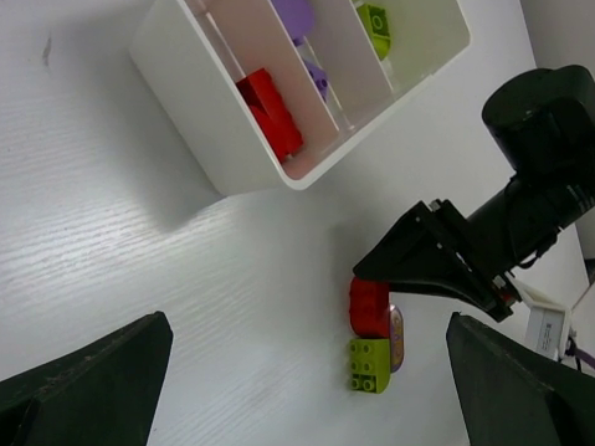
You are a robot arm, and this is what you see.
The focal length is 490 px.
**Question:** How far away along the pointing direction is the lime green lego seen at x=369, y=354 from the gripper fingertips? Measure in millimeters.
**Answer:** Roughly 135 mm ahead of the tips.

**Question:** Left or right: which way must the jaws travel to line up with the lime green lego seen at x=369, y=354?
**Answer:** right

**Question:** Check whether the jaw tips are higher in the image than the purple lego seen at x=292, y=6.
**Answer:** No.

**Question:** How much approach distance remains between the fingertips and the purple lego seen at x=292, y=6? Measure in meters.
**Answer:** Looks like 0.324 m.

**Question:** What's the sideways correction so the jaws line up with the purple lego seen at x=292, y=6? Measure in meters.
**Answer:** Looks like 0.020 m left.

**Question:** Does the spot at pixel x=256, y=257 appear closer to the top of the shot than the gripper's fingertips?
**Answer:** Yes.

